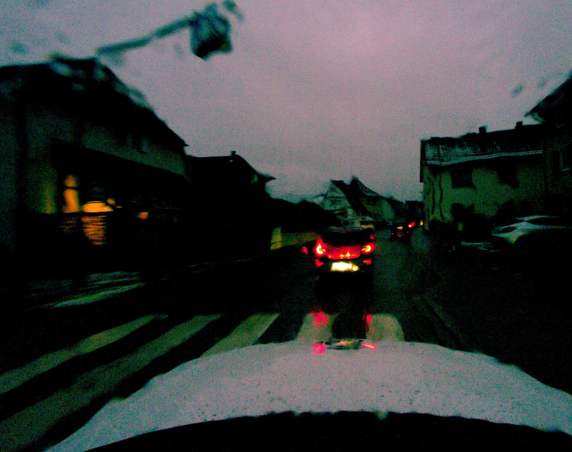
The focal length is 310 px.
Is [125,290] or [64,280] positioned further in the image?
[64,280]

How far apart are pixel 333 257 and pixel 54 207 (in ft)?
40.2

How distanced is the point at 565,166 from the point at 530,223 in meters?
8.14

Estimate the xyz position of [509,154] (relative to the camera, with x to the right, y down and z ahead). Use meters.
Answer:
(16.84, -5.32, 20.93)

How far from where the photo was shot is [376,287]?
729cm

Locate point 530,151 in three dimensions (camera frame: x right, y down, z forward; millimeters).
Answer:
(18072, -5391, 20278)

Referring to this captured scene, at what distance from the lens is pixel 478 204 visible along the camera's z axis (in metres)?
22.0

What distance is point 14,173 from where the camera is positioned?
1347cm

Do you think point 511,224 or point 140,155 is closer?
point 511,224

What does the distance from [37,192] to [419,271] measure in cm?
1439

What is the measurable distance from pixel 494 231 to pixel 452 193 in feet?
43.1

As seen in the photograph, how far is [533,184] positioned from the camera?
2028cm

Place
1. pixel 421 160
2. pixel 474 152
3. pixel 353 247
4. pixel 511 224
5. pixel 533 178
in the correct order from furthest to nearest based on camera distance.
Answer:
pixel 421 160 > pixel 474 152 > pixel 533 178 > pixel 511 224 > pixel 353 247

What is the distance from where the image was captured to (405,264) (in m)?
10.6

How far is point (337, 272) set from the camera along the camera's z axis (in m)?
7.70

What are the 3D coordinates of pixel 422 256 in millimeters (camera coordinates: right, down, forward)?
(6035, 1295, 12784)

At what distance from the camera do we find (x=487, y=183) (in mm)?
21710

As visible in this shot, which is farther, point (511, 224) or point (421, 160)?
point (421, 160)

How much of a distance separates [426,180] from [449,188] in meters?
5.19

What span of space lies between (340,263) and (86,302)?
5498 mm

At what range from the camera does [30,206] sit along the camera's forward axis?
13.4 m

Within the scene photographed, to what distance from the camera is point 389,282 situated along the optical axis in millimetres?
7661

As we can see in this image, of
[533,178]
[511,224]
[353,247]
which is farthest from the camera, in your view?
[533,178]
